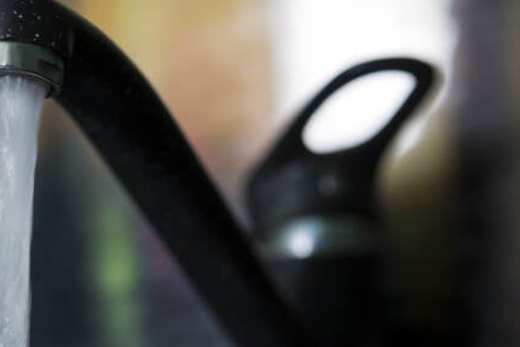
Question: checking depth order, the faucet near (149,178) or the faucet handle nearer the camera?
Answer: Comparing the faucet near (149,178) and the faucet handle, the smaller distance from the camera belongs to the faucet.

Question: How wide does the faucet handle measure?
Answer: The physical width of the faucet handle comes out to 4.5 cm.

